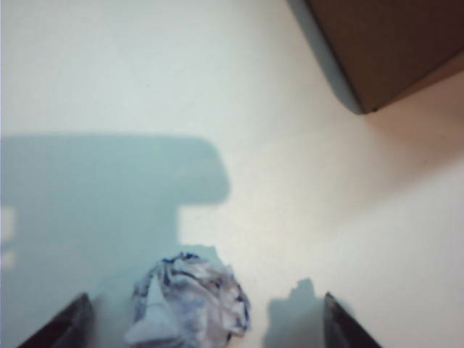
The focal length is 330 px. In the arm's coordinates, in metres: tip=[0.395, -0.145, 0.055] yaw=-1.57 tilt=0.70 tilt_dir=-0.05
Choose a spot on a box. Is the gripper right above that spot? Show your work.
Box: at (391, 51)
Going straight down, the gripper lands at: (205, 306)
Offset right in the picture: about 0.051 m
Offset up in the picture: about 0.074 m
Picture right, in the arm's axes = (cos(yaw), sin(yaw)) = (cos(-1.57), sin(-1.57)) = (0.001, -1.000)
Picture up, in the arm's axes = (-sin(yaw), cos(yaw)) = (1.000, 0.001)
Move = offset right * picture right + offset up * picture up = 0.051 * (0.001, -1.000) + 0.074 * (1.000, 0.001) = (0.074, -0.051) m
Goal = tip + move = (0.395, -0.145) + (0.074, -0.051) = (0.469, -0.196) m
Distance to move = sqrt(0.074^2 + (-0.051)^2) = 0.090 m
Lined up (within 0.02 m)? 0.090 >= 0.02, so no
